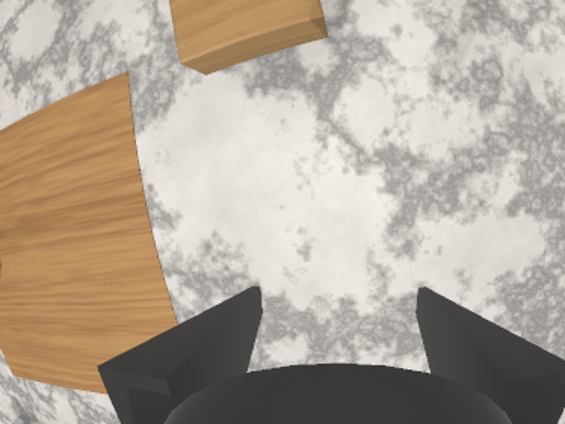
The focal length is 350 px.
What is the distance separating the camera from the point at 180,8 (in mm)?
149

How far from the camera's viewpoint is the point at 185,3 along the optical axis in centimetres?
14.8

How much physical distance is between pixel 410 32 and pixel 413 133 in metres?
0.058

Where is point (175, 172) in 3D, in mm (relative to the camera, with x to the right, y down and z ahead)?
(-65, -24, 204)

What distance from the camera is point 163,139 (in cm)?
20.2

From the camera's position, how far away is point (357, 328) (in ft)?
0.667

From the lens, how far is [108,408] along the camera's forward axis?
265 mm

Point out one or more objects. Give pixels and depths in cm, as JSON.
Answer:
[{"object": "block", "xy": [248, 14], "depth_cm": 14.4}]

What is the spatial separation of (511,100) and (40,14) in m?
0.340

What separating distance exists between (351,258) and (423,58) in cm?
12.1

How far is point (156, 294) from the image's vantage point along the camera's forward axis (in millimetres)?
223

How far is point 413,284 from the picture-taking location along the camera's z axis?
192 millimetres

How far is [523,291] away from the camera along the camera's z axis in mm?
179

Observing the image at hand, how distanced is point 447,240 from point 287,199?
9.5 cm

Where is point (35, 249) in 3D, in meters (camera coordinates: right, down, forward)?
(-0.206, 0.028, 0.240)
